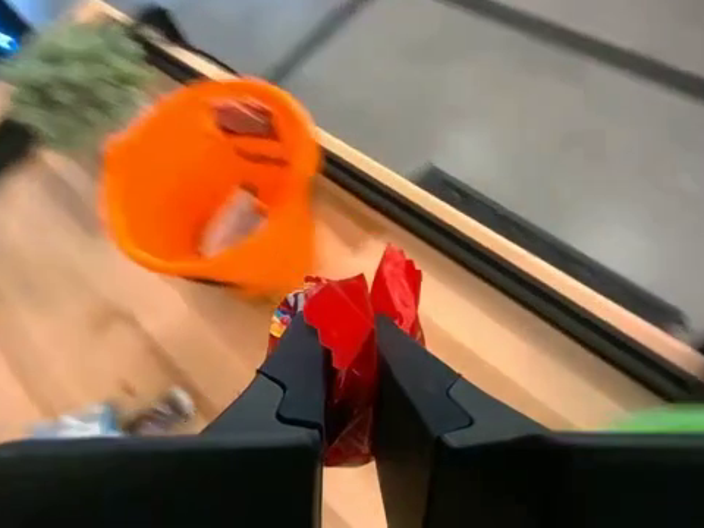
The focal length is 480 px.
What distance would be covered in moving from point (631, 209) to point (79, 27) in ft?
4.234

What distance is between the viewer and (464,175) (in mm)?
1411

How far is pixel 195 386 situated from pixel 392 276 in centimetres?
35.1

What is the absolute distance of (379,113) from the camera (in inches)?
61.91

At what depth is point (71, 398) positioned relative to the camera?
0.432 m

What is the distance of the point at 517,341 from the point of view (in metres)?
0.382

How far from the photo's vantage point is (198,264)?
12.10 inches

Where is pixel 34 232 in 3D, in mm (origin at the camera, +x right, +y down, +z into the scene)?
(-372, -37, 529)

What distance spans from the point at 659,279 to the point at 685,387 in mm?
997

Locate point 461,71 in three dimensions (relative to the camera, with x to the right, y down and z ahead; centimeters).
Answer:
(35.3, -62.8, 158.0)

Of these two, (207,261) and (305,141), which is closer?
(207,261)

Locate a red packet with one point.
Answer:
(352, 330)

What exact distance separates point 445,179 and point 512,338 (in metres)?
0.528

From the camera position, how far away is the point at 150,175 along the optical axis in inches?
15.14

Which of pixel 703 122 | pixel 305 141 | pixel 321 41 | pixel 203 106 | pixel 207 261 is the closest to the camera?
pixel 207 261

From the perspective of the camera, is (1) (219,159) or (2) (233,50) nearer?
(1) (219,159)

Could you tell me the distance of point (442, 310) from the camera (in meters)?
0.403

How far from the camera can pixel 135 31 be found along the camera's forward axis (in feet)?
1.947
